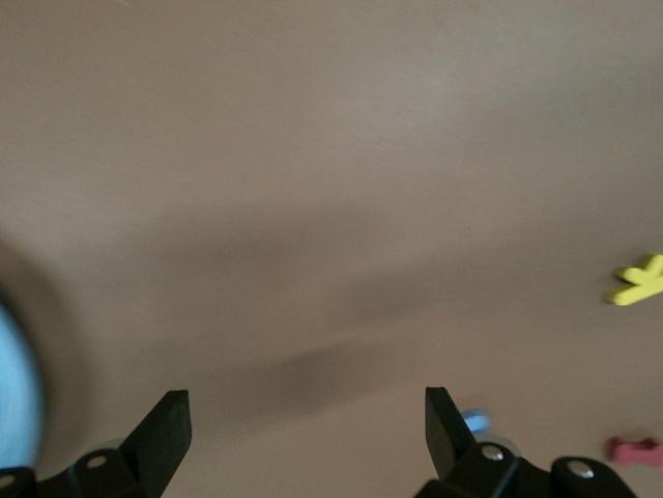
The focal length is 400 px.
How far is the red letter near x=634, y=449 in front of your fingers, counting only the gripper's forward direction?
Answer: 8.1 cm
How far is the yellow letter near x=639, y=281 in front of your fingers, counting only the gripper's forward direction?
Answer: 7.2 cm
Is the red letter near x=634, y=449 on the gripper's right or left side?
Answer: right
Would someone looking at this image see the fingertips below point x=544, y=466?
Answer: no
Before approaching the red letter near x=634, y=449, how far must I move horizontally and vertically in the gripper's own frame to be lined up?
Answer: 20.5 cm right, 7.8 cm down
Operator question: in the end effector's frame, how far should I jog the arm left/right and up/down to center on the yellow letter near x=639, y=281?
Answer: 19.2 cm right, 3.3 cm up
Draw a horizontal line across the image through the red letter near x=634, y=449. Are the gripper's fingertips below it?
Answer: no
